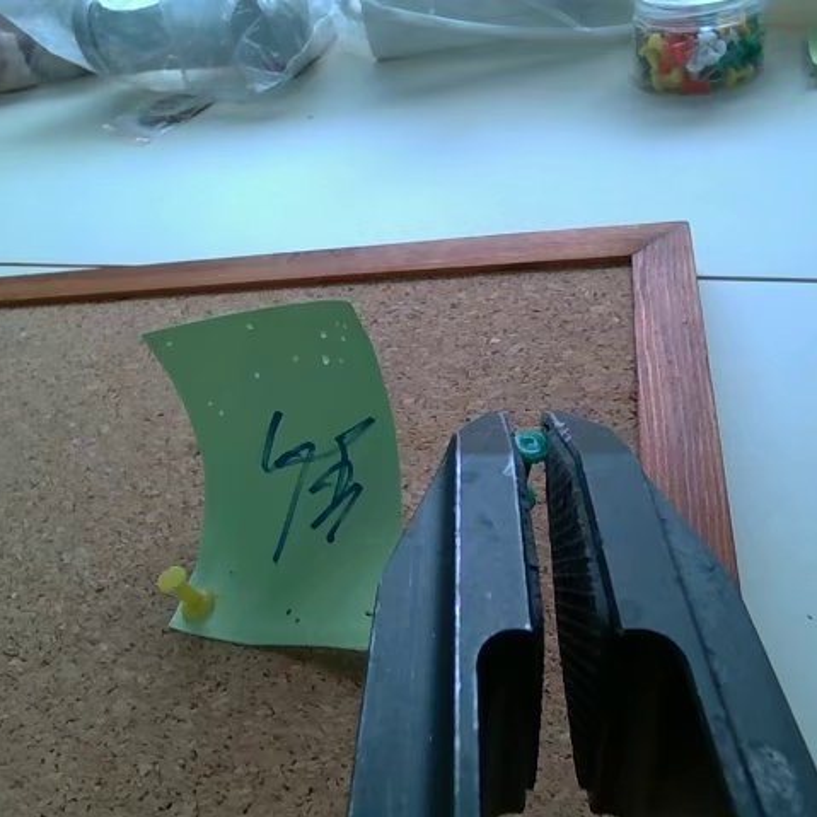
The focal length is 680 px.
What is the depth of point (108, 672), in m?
0.143
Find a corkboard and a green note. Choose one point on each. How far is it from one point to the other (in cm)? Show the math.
Corkboard: pixel (91, 718), depth ≈ 13.7 cm
Green note: pixel (280, 480), depth ≈ 14.9 cm
Gap in the image plane ≈ 6.0 cm
Depth gap = 14.9 - 13.7 = 1.2 cm
Total distance = sqrt(gap in the image plane^2 + depth gap^2) = sqrt(6.0^2 + 1.2^2) = 6.1 cm
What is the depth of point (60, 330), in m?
0.245
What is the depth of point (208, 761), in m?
0.126
